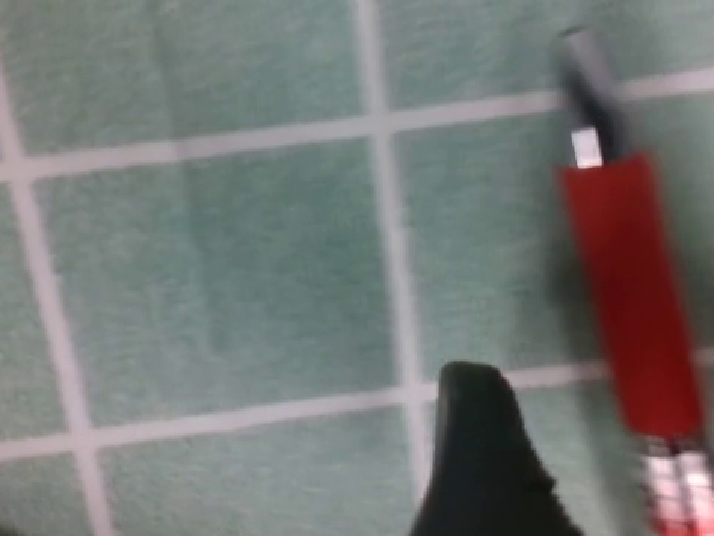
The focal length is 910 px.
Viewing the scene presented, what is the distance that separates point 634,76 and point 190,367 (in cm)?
6.8

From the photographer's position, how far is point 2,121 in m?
0.111

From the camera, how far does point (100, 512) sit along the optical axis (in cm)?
12.8

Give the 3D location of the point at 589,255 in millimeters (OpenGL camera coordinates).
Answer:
(29, 2, -115)

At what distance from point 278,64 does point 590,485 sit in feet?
0.241

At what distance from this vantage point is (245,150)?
11.5 centimetres

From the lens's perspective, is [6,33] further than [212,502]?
No

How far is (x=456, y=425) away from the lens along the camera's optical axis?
9.6 centimetres

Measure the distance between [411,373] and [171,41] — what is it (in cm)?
5.4

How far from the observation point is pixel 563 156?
0.118 m

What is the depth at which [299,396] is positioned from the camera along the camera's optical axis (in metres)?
0.125

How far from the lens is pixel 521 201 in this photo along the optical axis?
0.393ft

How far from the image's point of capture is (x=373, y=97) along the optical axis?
11.4 centimetres

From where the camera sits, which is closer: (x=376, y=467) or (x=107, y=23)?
(x=107, y=23)

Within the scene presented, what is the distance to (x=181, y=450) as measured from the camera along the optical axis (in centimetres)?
12.6

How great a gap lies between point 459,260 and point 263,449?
38 mm

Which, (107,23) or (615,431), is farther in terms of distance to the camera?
(615,431)

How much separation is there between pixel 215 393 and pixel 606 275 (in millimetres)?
53

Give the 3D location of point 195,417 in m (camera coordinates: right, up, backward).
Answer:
(-0.022, -0.020, -0.125)

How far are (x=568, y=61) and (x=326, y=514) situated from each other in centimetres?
7.0

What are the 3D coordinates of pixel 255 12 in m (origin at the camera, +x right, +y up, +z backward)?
(-0.012, 0.031, -0.110)
